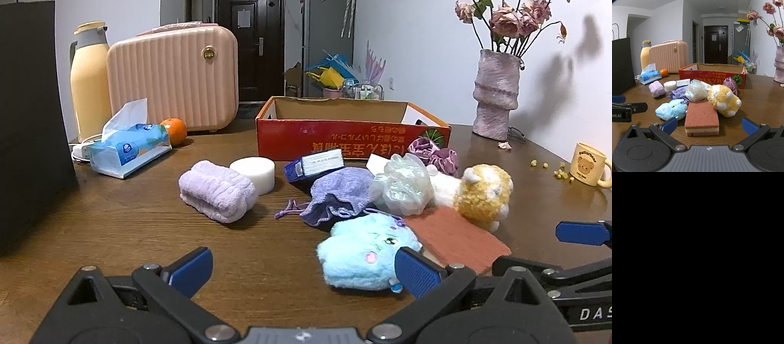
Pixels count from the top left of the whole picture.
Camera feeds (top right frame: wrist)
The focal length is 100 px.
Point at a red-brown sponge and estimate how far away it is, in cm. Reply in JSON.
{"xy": [701, 116], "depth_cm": 21.0}
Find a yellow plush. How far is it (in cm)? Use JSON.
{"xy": [722, 100], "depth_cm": 19.9}
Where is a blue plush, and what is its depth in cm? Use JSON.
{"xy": [671, 109], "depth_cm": 22.2}
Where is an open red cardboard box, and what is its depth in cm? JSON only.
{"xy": [712, 76], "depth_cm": 43.9}
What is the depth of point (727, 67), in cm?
61.9
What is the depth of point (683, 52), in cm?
62.9
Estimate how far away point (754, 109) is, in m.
0.28
